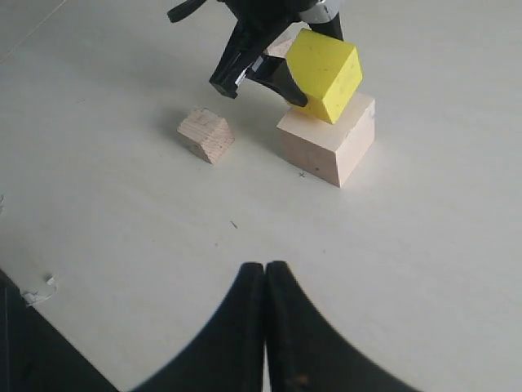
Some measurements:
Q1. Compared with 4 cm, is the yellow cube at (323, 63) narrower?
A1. No.

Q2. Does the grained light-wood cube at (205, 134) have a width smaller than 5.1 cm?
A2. No.

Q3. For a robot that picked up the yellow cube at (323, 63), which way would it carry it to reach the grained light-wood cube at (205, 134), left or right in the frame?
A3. Left.

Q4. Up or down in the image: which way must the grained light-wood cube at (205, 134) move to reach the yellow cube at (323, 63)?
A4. Up.

